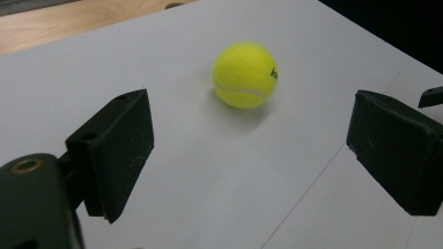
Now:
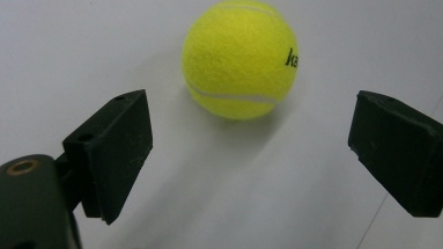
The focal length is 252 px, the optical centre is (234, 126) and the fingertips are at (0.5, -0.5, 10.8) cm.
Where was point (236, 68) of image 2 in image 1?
[245, 74]
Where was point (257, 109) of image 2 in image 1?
[254, 99]
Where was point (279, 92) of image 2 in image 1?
[267, 90]
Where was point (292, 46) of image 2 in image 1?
[274, 66]
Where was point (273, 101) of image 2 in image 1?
[263, 96]
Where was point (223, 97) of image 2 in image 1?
[237, 90]
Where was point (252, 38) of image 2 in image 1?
[254, 60]
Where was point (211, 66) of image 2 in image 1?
[232, 73]
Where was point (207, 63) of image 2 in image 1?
[230, 71]
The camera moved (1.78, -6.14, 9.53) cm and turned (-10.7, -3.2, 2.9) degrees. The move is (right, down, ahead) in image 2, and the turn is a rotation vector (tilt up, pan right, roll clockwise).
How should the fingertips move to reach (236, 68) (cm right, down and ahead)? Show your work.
Match in image 1: (245, 74)
Lens distortion: small
Without the rotation = (245, 74) rotated by (10.7, 3.2, -2.9) degrees = (256, 21)
Disparity in y = 21 − 68 = -47 px
Pixels from centre = 21 − 126 = -105 px
Depth = (focal length × move down − pixels from centre × move ahead) / disparity = (252 × (-6.14) − (-105) × 9.53) / (-47) = (-1547.28 − (-1000.65)) / (-47) = -546.63 / (-47) = 11.6 cm
Right of the camera = (x − centre x) × depth / focal length = (236 − 234) × 11.6 / 252 = 0.1 cm
Down from the camera = (y − centre y) × depth / focal length = (68 − 126) × 11.6 / 252 = -2.7 cm
From the fingertips = (right, down, depth) − fingertips = (0.1, -2.7, 11.6) − (0.5, -0.5, 10.8) = (-0.4, -2.2, 0.8) cm
Between the fingers? no
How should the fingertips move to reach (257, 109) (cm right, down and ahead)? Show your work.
Match in image 1: (254, 99)
Lens distortion: small
Without the rotation = (254, 99) rotated by (10.7, 3.2, -2.9) degrees = (267, 48)
Disparity in y = 48 − 109 = -61 px
Pixels from centre = 48 − 126 = -78 px
Depth = (focal length × move down − pixels from centre × move ahead) / disparity = (252 × (-6.14) − (-78) × 9.53) / (-61) = (-1547.28 − (-743.34)) / (-61) = -803.94 / (-61) = 13.2 cm
Right of the camera = (x − centre x) × depth / focal length = (257 − 234) × 13.2 / 252 = 1.2 cm
Down from the camera = (y − centre y) × depth / focal length = (109 − 126) × 13.2 / 252 = -0.9 cm
From the fingertips = (right, down, depth) − fingertips = (1.2, -0.9, 13.2) − (0.5, -0.5, 10.8) = (0.7, -0.4, 2.4) cm
Between the fingers? no
